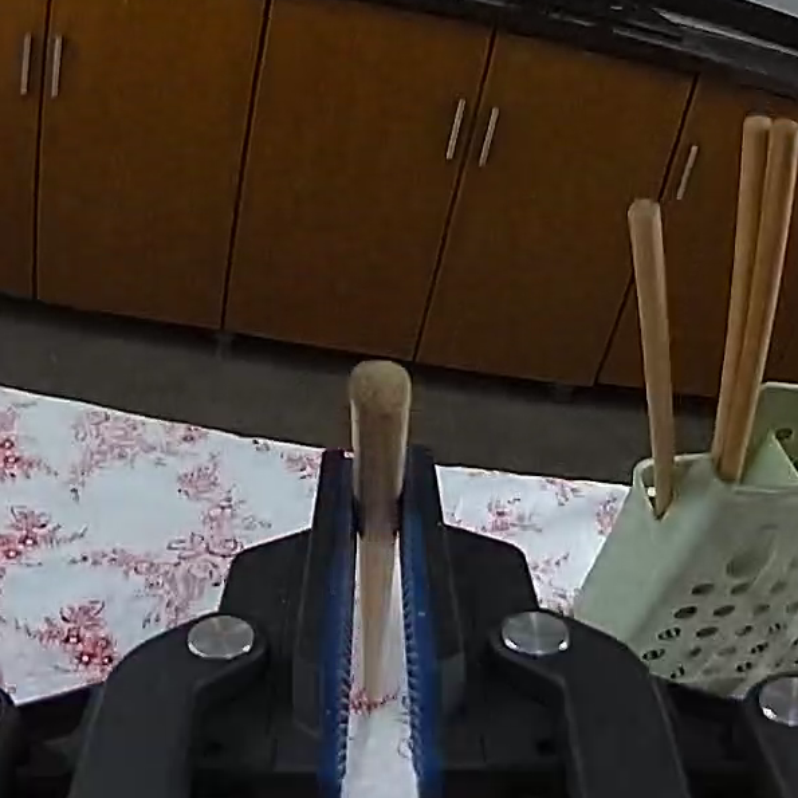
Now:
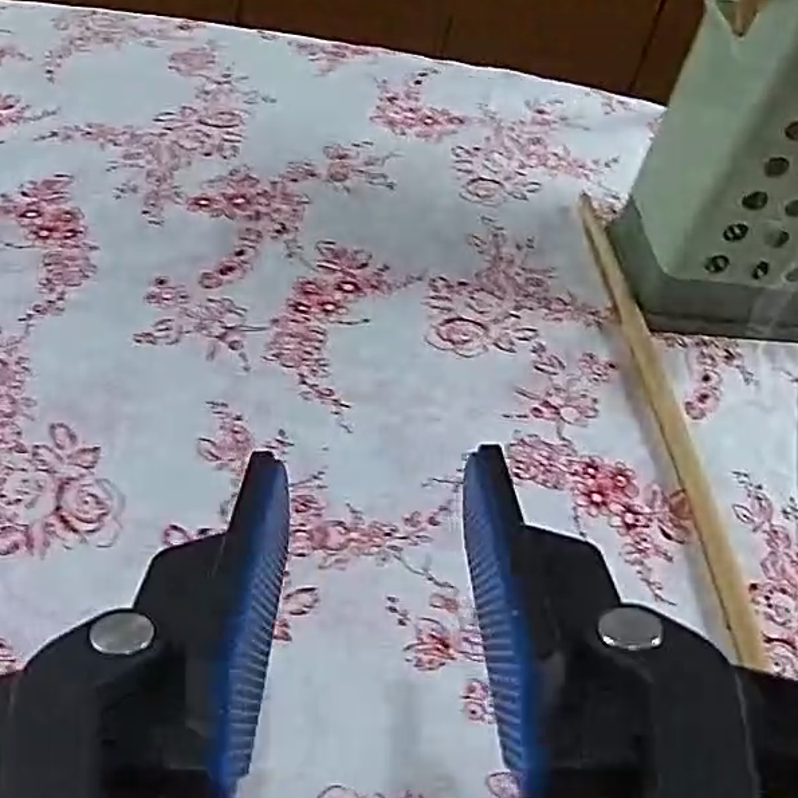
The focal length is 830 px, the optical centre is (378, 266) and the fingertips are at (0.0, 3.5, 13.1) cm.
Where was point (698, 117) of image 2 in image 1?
[625, 561]
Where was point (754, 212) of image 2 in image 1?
[668, 641]
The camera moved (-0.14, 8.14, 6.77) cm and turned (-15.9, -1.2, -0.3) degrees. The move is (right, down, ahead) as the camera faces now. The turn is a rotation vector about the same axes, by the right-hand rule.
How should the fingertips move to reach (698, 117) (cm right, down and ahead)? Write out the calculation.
Match in image 1: (625, 561)
Lens distortion: too large to triangulate
Depth by eye: about 25.3 cm
Right of the camera: about 10.4 cm
Down from the camera: about -4.9 cm
Offset = (right, down, depth) - fingertips = (10.4, -4.9, 25.3) - (0.0, 3.5, 13.1) = (10.4, -8.4, 12.2) cm
Would the fingertips close on that exact spot? no
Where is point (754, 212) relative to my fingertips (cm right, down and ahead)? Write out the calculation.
Match in image 1: (668, 641)
Lens distortion: too large to triangulate
Depth by eye: about 25.1 cm
Right of the camera: about 12.3 cm
Down from the camera: about -1.8 cm
Offset = (right, down, depth) - fingertips = (12.3, -1.8, 25.1) - (0.0, 3.5, 13.1) = (12.3, -5.3, 12.0) cm
Would the fingertips close on that exact spot? no
